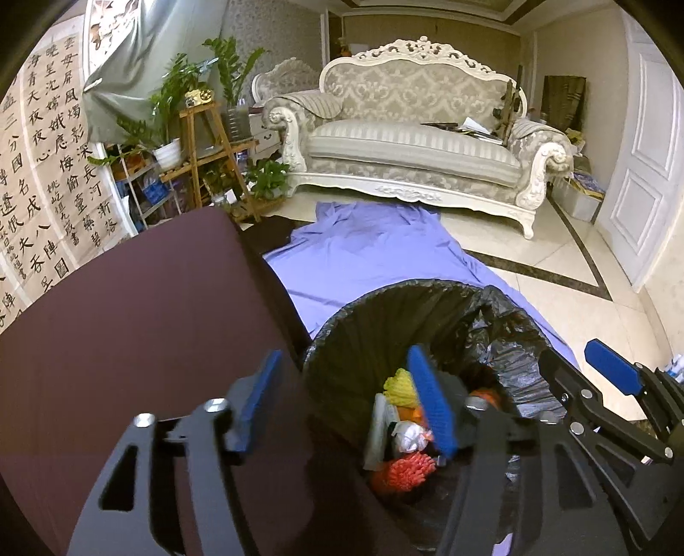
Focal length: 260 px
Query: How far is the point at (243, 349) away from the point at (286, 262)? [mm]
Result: 1058
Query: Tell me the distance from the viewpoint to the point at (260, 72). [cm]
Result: 218.4
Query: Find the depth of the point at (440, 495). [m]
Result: 0.215
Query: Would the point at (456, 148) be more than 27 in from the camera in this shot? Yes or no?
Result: yes
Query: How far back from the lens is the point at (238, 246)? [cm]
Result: 23.8
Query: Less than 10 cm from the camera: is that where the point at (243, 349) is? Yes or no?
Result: no
